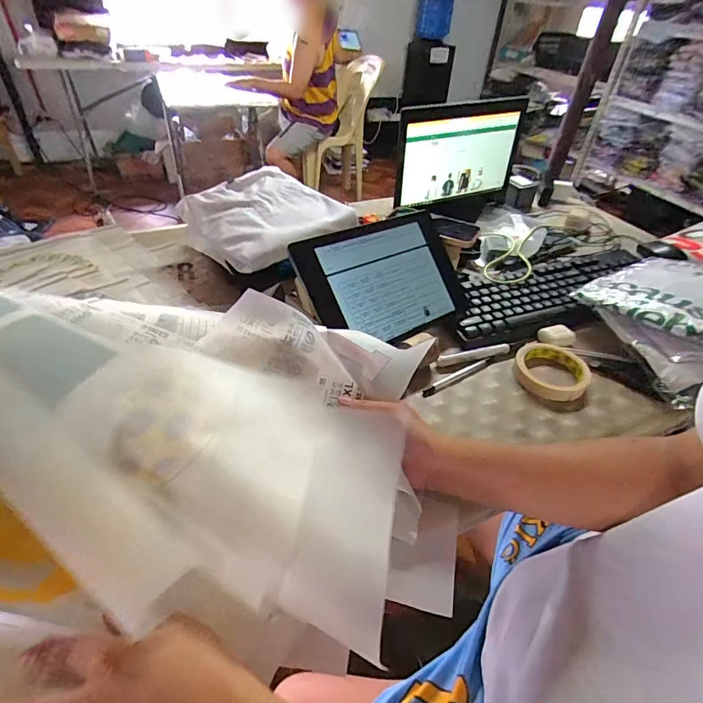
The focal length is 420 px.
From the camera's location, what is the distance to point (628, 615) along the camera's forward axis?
0.297 meters

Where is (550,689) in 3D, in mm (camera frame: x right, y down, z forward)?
(169, 287, 350)

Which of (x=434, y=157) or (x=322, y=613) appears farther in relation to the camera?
(x=434, y=157)

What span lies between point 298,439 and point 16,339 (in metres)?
0.323

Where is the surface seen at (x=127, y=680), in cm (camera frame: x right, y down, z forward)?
(-13.8, 20.3, 25.1)

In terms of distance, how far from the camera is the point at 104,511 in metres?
0.317

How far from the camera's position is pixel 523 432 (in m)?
0.500

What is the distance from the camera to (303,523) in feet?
1.049

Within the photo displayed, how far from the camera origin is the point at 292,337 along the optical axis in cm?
46.6

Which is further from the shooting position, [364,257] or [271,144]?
[271,144]

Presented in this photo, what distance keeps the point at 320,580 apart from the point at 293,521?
4.6 centimetres

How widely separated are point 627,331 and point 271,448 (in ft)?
1.748

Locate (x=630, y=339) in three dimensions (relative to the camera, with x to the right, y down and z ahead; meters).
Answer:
(0.394, -0.016, 0.594)

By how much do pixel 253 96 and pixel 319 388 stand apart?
2.476 m

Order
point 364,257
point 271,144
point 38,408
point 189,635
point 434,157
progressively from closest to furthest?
1. point 189,635
2. point 38,408
3. point 364,257
4. point 434,157
5. point 271,144

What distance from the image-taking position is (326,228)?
647 mm

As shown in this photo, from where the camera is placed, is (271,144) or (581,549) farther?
(271,144)

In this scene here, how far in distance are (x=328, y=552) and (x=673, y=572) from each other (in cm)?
22.9

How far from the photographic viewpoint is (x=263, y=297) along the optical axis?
477mm

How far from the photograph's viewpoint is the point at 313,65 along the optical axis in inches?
92.98

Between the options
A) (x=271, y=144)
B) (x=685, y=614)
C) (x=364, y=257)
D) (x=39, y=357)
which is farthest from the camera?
(x=271, y=144)

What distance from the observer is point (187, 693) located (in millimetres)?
253

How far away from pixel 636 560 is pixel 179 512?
1.111 feet
